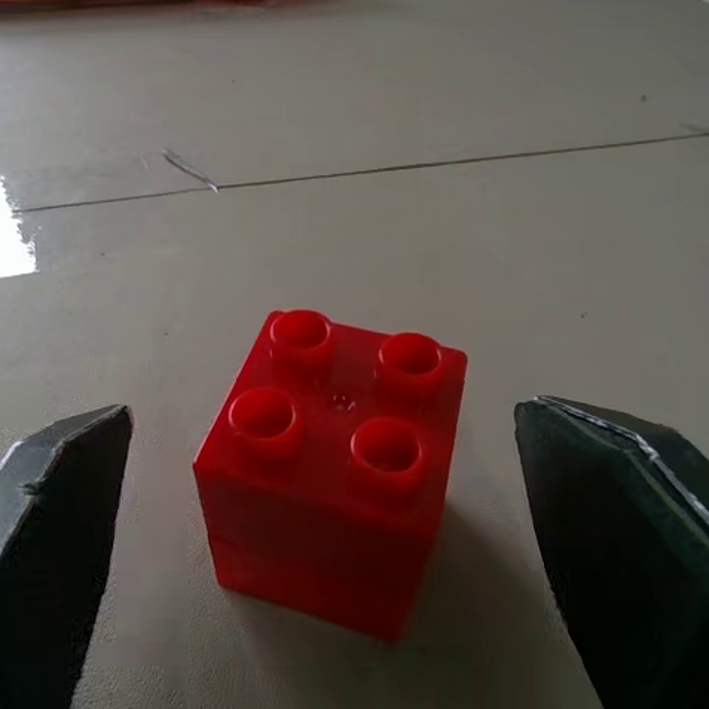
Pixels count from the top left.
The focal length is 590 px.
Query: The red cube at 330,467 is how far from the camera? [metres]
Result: About 0.082 metres.
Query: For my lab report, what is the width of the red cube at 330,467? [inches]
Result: About 1.4 inches.
